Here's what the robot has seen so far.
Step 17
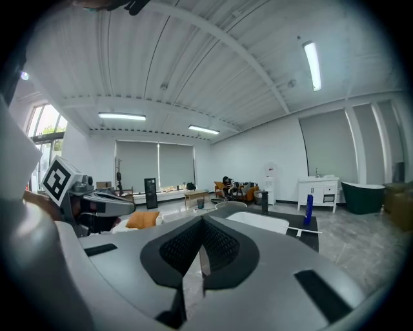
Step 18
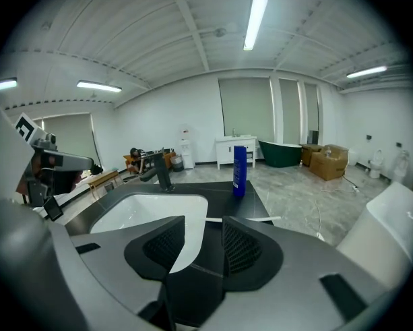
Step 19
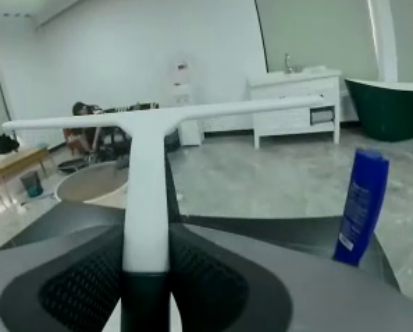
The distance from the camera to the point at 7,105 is 2.5 meters.
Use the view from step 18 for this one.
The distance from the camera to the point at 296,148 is 2.1 meters.
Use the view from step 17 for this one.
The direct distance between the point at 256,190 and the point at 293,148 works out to 1.7 meters.
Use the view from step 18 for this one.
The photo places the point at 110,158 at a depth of 2.9 meters.
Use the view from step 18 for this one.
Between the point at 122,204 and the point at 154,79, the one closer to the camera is the point at 122,204.
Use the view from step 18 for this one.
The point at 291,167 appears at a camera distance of 2.2 meters.
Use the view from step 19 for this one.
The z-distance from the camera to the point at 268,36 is 2.4 meters.
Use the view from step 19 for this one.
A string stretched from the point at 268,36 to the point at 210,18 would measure 0.8 meters.
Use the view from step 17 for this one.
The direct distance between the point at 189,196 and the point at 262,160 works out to 2.8 meters.
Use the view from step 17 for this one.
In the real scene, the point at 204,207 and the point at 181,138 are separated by 3.1 meters, point to point.
